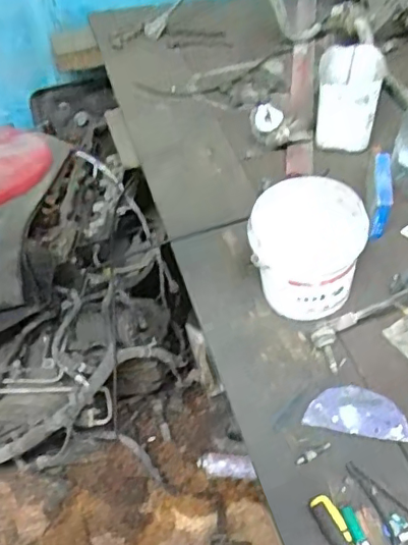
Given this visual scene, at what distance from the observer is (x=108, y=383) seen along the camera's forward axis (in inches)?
50.62

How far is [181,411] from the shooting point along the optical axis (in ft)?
5.075

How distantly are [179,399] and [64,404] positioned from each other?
388 mm

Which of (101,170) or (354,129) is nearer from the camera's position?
(354,129)

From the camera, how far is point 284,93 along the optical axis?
4.046ft

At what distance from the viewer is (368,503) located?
0.694 meters

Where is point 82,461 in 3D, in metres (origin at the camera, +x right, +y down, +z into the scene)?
(-0.308, 0.482, 1.448)

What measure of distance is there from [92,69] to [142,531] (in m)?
1.188

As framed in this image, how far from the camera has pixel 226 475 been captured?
1426 mm

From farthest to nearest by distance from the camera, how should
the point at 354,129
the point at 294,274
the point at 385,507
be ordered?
the point at 354,129
the point at 294,274
the point at 385,507

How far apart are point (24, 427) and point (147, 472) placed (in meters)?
0.341

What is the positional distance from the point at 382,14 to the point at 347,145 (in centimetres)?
40.1

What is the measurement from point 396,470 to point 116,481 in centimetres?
90.6

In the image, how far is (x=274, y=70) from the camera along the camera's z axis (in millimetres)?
1315

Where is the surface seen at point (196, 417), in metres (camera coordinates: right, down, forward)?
(-0.019, 0.388, 1.522)

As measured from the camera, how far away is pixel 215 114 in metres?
1.259

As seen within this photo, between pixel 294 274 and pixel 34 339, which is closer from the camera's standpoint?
pixel 294 274

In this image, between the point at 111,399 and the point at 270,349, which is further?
the point at 111,399

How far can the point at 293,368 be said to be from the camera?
808mm

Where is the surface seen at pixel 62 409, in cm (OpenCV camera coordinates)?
(-30.6, 29.6, 124.1)

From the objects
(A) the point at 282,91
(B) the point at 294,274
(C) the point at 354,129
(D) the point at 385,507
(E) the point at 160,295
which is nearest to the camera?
(D) the point at 385,507

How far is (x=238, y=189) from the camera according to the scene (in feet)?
3.661

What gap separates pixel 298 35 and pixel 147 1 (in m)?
0.446
